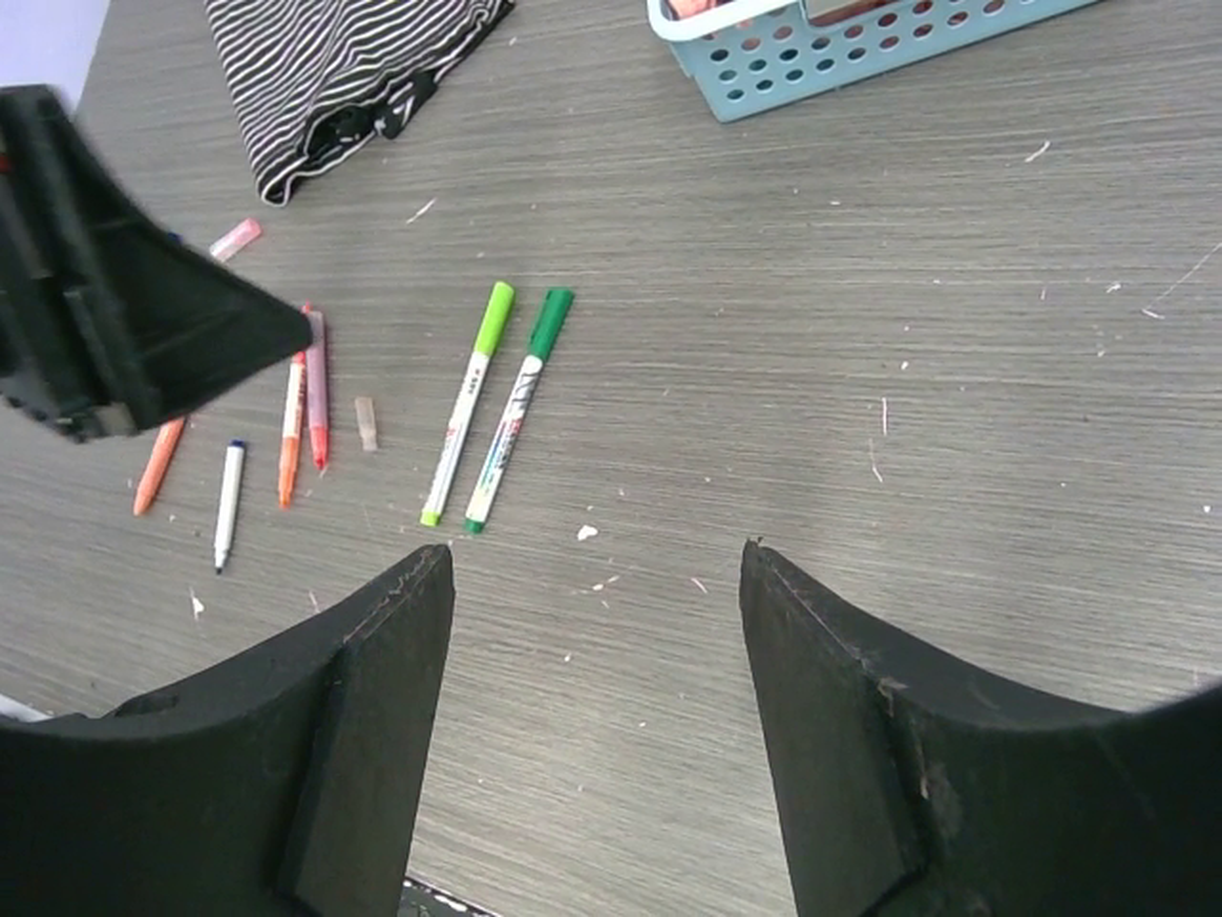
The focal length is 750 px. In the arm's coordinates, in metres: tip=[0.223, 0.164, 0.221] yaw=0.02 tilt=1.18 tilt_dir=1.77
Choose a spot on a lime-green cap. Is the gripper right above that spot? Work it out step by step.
Lime-green cap: pixel (499, 310)
Spot straight below the gripper: (783, 621)
Gap right in the picture: about -0.143 m
Gap up in the picture: about 0.172 m
Picture right, in the arm's axes = (cos(yaw), sin(yaw)) = (cos(0.02), sin(0.02)) = (1.000, 0.020)
Picture up, in the arm's axes = (-sin(yaw), cos(yaw)) = (-0.020, 1.000)
Move = gap right * picture right + gap up * picture up = -0.143 * (1.000, 0.020) + 0.172 * (-0.020, 1.000) = (-0.146, 0.169) m
Goal = tip + move = (0.223, 0.164) + (-0.146, 0.169) = (0.077, 0.333) m
Distance to move = sqrt((-0.146)^2 + 0.169^2) = 0.223 m
Lined up (within 0.02 m)? 0.223 >= 0.02, so no
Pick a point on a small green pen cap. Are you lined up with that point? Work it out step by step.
Small green pen cap: pixel (558, 300)
Spot straight below the gripper: (783, 621)
Gap right in the picture: about -0.108 m
Gap up in the picture: about 0.172 m
Picture right, in the arm's axes = (cos(yaw), sin(yaw)) = (cos(0.02), sin(0.02)) = (1.000, 0.020)
Picture up, in the arm's axes = (-sin(yaw), cos(yaw)) = (-0.020, 1.000)
Move = gap right * picture right + gap up * picture up = -0.108 * (1.000, 0.020) + 0.172 * (-0.020, 1.000) = (-0.111, 0.170) m
Goal = tip + move = (0.223, 0.164) + (-0.111, 0.170) = (0.112, 0.334) m
Distance to move = sqrt((-0.111)^2 + 0.170^2) = 0.203 m
Lined up (within 0.02 m)? 0.203 >= 0.02, so no
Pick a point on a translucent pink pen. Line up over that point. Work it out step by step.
Translucent pink pen: pixel (319, 392)
Spot straight below the gripper: (783, 621)
Gap right in the picture: about -0.275 m
Gap up in the picture: about 0.146 m
Picture right, in the arm's axes = (cos(yaw), sin(yaw)) = (cos(0.02), sin(0.02)) = (1.000, 0.020)
Picture up, in the arm's axes = (-sin(yaw), cos(yaw)) = (-0.020, 1.000)
Move = gap right * picture right + gap up * picture up = -0.275 * (1.000, 0.020) + 0.146 * (-0.020, 1.000) = (-0.278, 0.140) m
Goal = tip + move = (0.223, 0.164) + (-0.278, 0.140) = (-0.055, 0.304) m
Distance to move = sqrt((-0.278)^2 + 0.140^2) = 0.311 m
Lined up before the move (within 0.02 m)? 0.311 >= 0.02, so no
